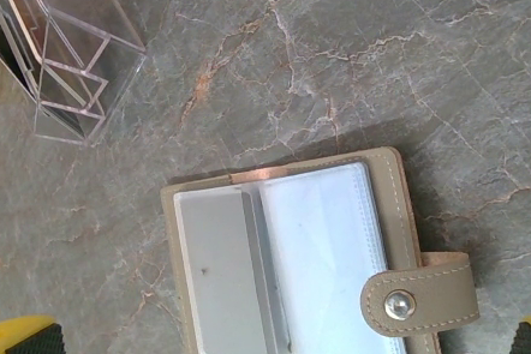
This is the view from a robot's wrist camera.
The span of the snap strap at (417, 298) along its longest direction is 3.8 centimetres.
The width across the snap strap at (417, 298) works out to 2.1 centimetres.
